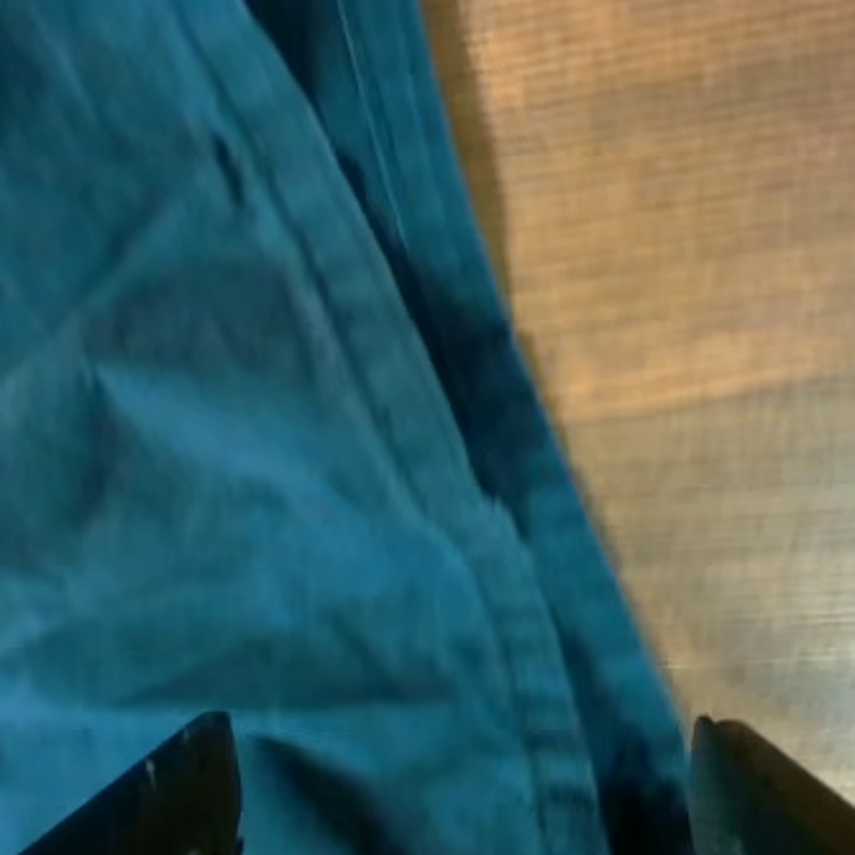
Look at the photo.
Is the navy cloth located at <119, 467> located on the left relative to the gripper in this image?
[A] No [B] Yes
B
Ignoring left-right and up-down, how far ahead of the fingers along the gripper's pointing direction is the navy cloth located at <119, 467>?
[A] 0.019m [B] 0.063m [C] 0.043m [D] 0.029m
B
